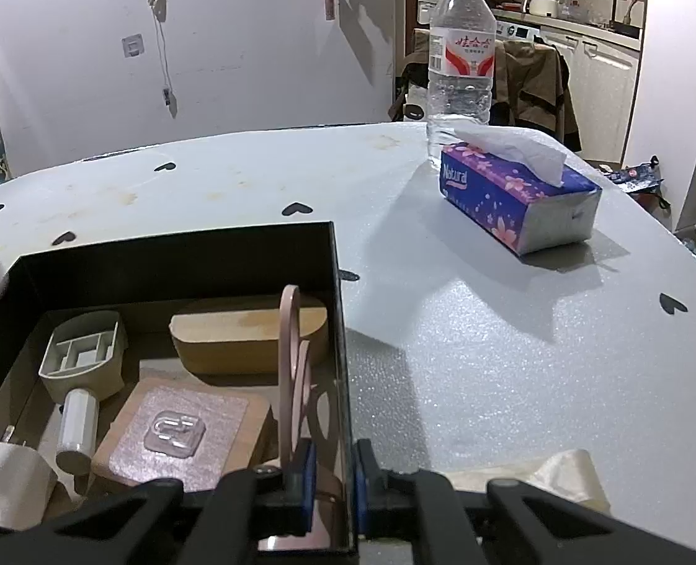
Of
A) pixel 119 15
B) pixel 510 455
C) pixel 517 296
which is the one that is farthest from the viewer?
pixel 119 15

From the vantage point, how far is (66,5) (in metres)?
0.887

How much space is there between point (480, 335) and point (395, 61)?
104.0 centimetres

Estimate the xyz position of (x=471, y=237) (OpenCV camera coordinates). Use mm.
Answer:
(100, -38, 367)

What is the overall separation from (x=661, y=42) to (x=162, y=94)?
1710mm

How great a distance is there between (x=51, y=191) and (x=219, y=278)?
0.420 meters

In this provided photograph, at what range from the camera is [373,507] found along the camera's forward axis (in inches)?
3.22

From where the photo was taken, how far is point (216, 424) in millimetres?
197

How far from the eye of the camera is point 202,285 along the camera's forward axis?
259 mm

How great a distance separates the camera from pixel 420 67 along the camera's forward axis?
3.484 feet

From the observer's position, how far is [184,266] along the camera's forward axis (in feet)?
0.825

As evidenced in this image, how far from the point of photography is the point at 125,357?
10.06 inches

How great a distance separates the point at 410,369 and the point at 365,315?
0.052 metres

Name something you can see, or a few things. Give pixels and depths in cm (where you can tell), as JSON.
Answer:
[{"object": "clear hook", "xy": [177, 433]}, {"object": "grey heart-dotted table", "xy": [512, 353], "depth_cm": 25.8}, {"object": "water bottle", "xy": [459, 55]}, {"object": "cream cloth", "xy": [567, 477], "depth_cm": 17.7}, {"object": "grey-green scoop", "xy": [84, 359], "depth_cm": 23.8}, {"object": "purple tissue box", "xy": [518, 204], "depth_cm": 32.1}]

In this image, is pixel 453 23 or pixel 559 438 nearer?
pixel 559 438

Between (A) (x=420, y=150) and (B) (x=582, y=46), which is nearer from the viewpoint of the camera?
(A) (x=420, y=150)

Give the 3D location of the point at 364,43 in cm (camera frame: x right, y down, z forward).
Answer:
(4.5, -61.7, 107.5)

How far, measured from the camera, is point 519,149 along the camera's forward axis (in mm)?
343
